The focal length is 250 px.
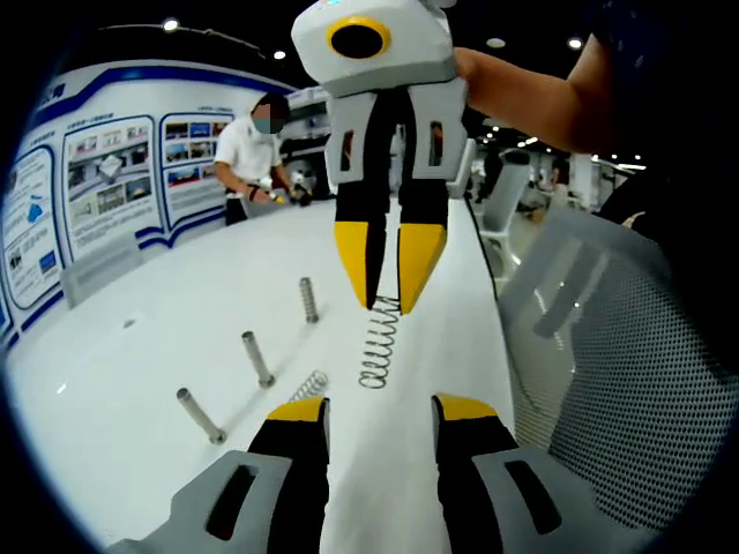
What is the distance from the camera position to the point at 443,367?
0.719 feet

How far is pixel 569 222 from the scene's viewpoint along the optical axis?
21.4cm

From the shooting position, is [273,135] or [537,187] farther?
[537,187]

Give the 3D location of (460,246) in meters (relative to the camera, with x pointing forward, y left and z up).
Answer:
(0.556, -0.201, 0.089)

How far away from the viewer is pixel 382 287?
376 mm

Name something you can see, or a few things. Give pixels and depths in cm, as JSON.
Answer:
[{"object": "person", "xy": [256, 150], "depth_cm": 124.9}]

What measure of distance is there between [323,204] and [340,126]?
142.6 cm

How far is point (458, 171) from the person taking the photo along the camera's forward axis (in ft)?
0.334

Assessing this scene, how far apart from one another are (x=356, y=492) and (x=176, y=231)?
2.422 m

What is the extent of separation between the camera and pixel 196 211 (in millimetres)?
1806

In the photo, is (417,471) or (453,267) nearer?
(417,471)

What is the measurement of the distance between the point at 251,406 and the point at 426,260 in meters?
0.192

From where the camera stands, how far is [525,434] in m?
0.146

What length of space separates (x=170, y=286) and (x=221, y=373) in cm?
39.4

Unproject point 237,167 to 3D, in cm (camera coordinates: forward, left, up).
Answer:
(119.7, 84.4, 70.6)

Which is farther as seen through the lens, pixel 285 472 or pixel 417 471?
pixel 417 471

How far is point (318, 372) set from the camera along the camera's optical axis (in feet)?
0.694

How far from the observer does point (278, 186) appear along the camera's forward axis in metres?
1.514
